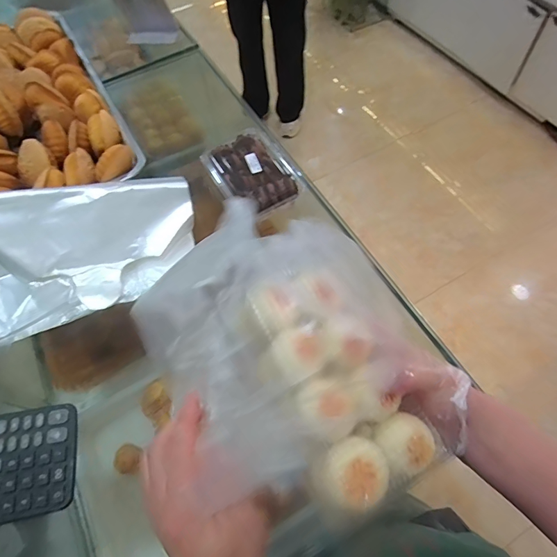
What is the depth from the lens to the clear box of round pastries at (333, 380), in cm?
32.8
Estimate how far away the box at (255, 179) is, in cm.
62.5
